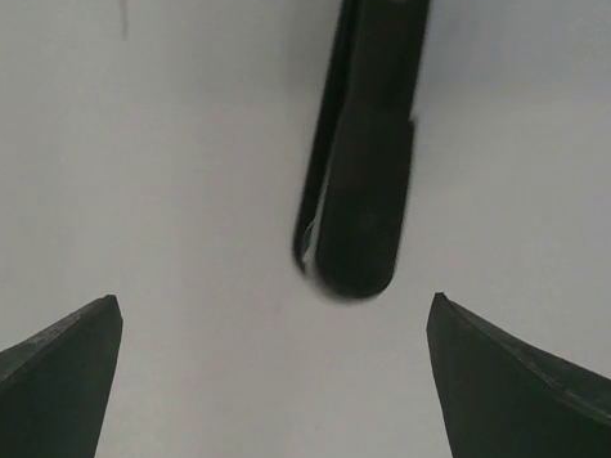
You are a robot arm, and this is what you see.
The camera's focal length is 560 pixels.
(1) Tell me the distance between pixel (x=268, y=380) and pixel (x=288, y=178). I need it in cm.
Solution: 9.5 centimetres
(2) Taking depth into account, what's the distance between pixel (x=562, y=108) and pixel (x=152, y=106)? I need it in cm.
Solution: 17.7 centimetres
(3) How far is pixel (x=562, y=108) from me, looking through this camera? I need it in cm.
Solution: 24.6 centimetres
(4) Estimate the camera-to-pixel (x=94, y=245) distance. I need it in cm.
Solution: 24.5 centimetres
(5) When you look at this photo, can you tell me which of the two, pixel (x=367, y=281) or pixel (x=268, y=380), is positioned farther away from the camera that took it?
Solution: Pixel (x=268, y=380)
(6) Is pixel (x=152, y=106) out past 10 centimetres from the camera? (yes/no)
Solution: Yes
